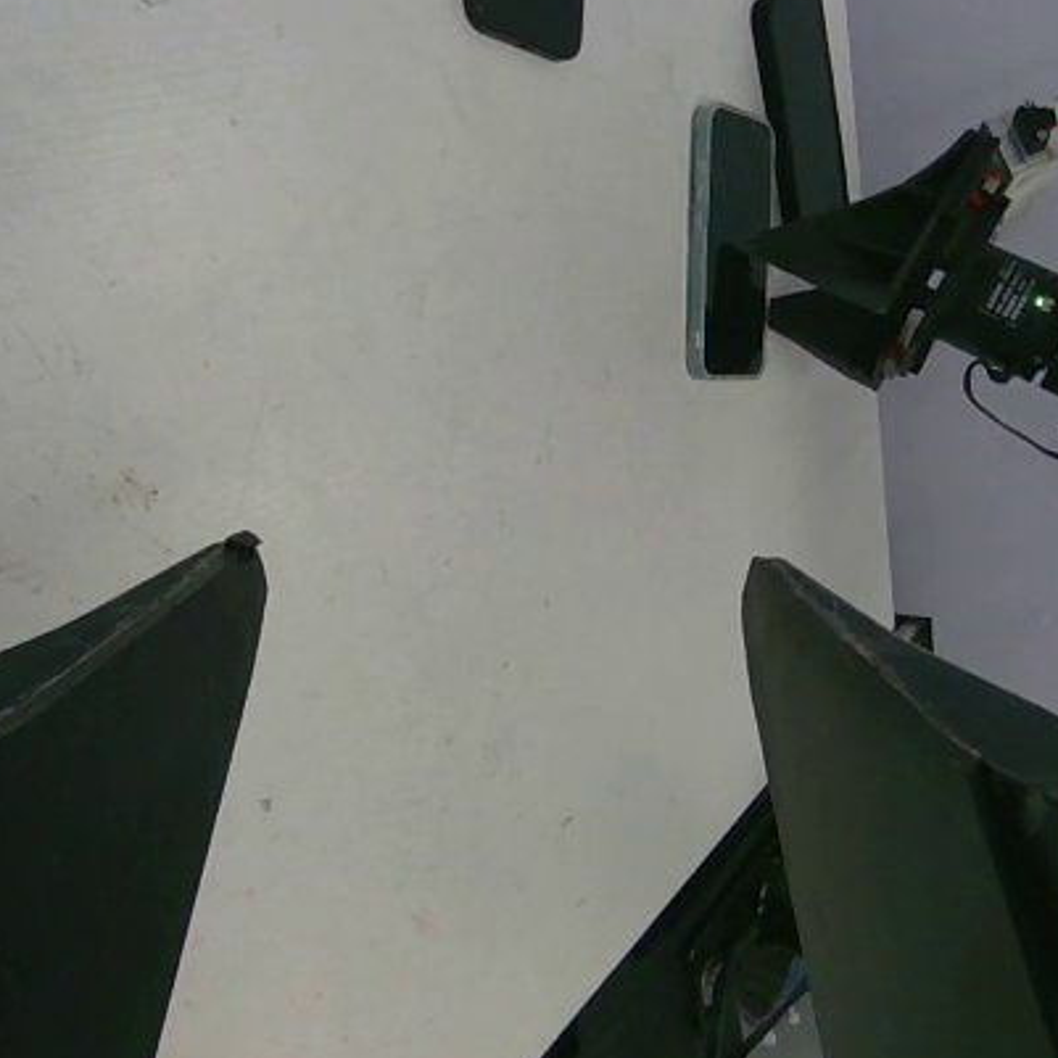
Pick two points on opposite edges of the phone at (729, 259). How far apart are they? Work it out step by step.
Physical size ≈ 14.7 cm
Endpoints: (727, 376), (733, 110)
Apparent size = √((733 − 727)² + (376 − 110)²) = 266 px
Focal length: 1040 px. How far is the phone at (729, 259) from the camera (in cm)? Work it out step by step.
Distance = focal length × physical size / apparent size = 1040 × 14.7 / 266 = 57.5 cm
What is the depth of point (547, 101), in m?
0.466
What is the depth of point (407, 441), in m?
0.416
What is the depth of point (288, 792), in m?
0.382
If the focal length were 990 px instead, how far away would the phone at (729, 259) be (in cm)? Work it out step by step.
Distance = focal length × physical size / apparent size = 990 × 14.7 / 266 = 54.7 cm
